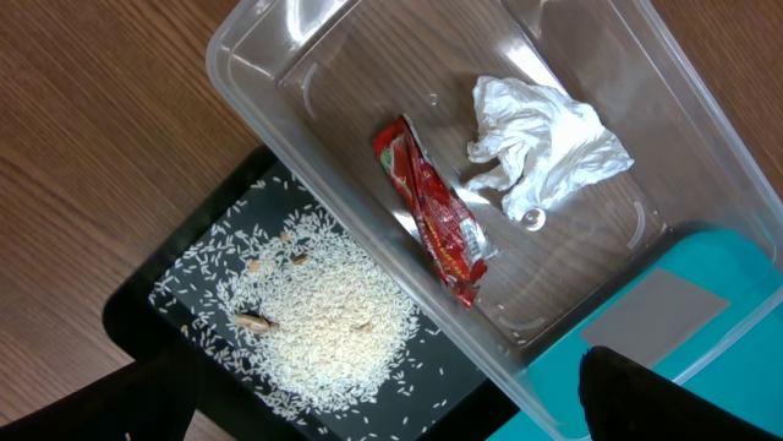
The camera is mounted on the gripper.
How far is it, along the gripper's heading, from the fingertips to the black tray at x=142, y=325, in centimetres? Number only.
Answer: 16.1
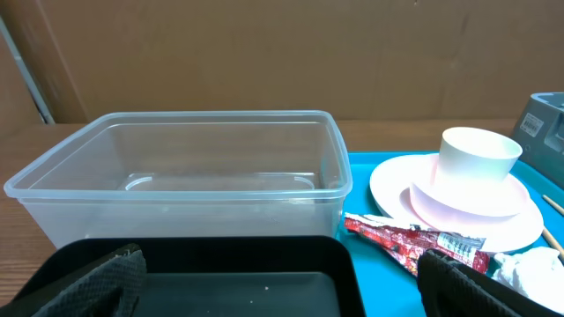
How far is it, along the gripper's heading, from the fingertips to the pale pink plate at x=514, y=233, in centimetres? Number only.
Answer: 15.6
